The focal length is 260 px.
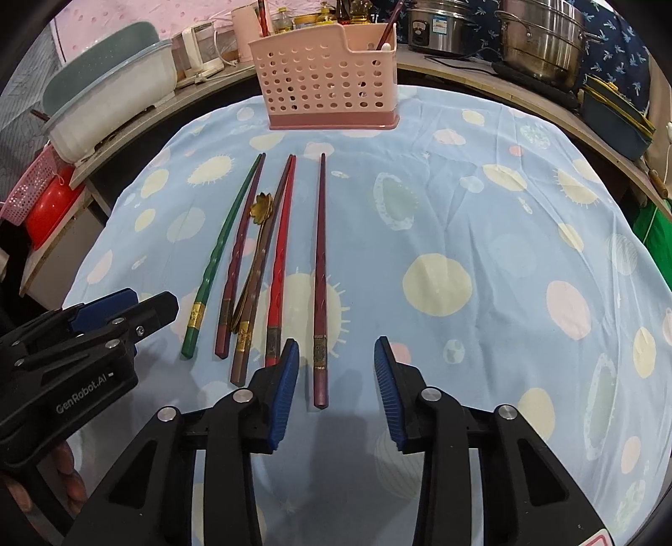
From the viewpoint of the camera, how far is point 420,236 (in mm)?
183

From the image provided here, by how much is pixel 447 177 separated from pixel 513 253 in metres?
0.098

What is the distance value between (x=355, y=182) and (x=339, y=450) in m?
0.209

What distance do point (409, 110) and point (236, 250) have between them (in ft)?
1.022

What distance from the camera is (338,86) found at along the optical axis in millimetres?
251

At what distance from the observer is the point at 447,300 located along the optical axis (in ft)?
0.500

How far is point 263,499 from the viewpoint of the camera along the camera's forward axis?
0.098m

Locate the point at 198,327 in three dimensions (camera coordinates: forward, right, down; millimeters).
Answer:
(160, -96, 31)

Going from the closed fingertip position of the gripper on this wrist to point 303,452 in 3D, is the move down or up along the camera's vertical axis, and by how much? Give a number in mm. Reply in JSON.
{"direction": "down", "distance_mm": 51}

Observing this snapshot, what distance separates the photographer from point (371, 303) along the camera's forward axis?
0.522 ft

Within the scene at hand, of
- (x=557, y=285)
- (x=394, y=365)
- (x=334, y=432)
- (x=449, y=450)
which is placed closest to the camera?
(x=449, y=450)

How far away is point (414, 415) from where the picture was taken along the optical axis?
7.0 cm

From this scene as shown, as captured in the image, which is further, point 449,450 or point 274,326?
point 274,326

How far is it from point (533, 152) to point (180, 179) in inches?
18.14

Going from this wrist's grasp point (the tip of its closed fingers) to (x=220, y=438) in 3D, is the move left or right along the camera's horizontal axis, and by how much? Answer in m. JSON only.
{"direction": "left", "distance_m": 0.033}

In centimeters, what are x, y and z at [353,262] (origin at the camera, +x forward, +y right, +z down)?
(17.7, 1.0, -1.4)

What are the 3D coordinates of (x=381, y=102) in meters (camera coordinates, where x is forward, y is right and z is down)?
(0.259, 0.052, -0.220)

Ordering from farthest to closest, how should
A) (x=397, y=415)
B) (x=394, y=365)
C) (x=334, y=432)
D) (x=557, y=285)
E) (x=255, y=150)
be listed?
1. (x=255, y=150)
2. (x=557, y=285)
3. (x=334, y=432)
4. (x=394, y=365)
5. (x=397, y=415)

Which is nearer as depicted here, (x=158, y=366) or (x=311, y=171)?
(x=158, y=366)

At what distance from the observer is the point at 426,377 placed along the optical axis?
130mm

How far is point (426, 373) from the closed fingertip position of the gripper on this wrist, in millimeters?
49

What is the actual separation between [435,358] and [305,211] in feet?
0.491

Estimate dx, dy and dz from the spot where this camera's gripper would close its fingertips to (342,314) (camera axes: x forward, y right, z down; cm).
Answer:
(2.8, 0.1, -1.7)

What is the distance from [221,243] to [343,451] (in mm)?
176

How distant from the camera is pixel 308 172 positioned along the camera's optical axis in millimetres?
242

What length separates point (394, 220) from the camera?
195mm
